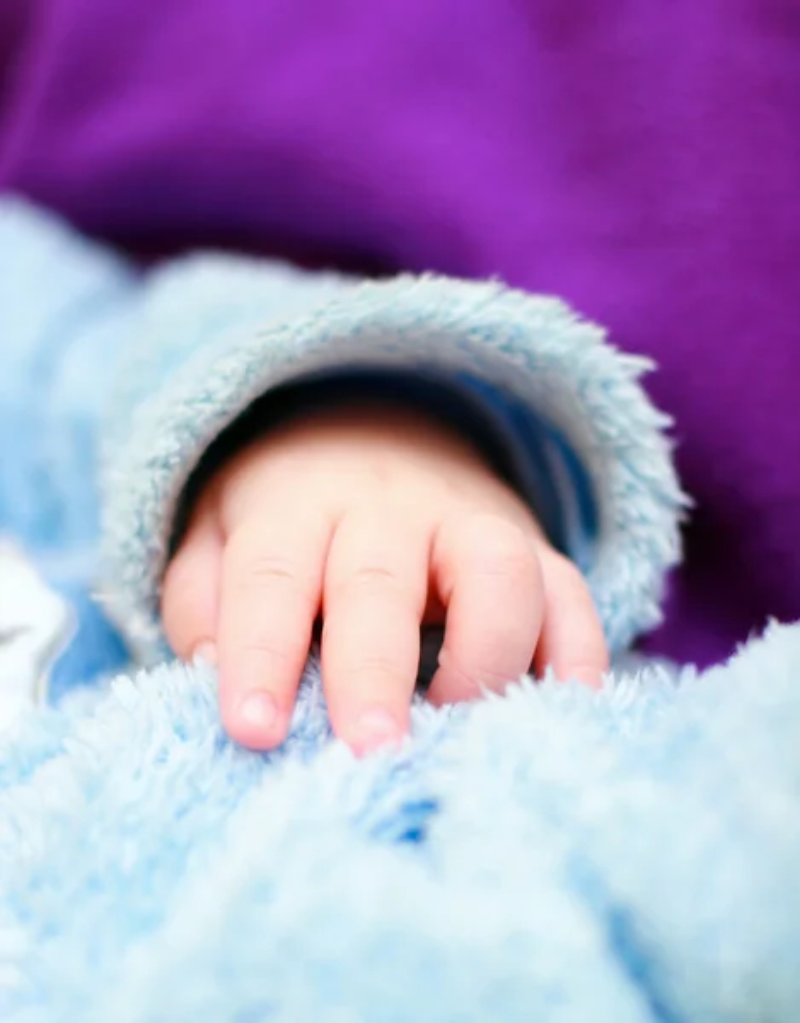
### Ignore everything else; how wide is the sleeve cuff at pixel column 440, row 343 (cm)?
7.0 cm wide.

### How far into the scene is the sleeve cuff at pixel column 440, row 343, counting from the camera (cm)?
I'd estimate 20.8 cm.

